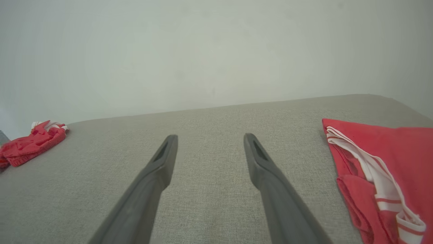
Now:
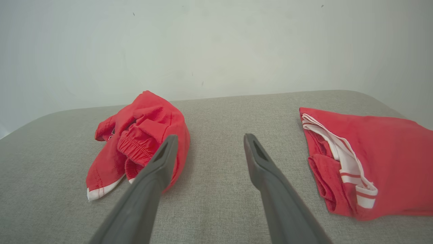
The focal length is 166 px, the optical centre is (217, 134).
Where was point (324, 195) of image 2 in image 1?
[359, 225]
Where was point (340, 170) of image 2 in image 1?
[375, 195]
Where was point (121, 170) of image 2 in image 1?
hidden
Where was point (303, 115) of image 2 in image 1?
[328, 128]
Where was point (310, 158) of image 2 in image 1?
[338, 178]
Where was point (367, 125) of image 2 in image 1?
[401, 139]
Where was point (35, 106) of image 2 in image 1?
[51, 117]
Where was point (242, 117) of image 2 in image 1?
[258, 128]
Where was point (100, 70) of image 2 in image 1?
[112, 81]
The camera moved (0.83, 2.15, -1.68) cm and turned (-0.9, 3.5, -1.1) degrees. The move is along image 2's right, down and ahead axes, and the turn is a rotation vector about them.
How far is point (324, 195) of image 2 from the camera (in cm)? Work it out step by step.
Match in image 1: (359, 225)
Lens distortion: too large to triangulate
Depth ≈ 18.7 cm
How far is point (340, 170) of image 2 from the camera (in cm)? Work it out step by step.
Match in image 1: (375, 195)
Lens distortion: too large to triangulate
Depth ≈ 19.4 cm
